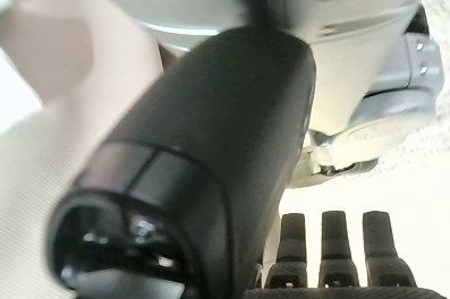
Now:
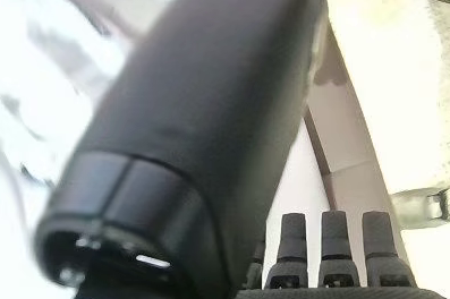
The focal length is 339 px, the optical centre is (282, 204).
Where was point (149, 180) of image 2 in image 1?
moved
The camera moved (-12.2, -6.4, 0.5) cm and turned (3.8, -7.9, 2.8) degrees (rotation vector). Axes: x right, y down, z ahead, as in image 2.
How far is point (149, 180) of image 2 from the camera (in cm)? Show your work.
Same point in image 1: it moved, so can't triangulate
Estimated depth ≈ 4.8 cm
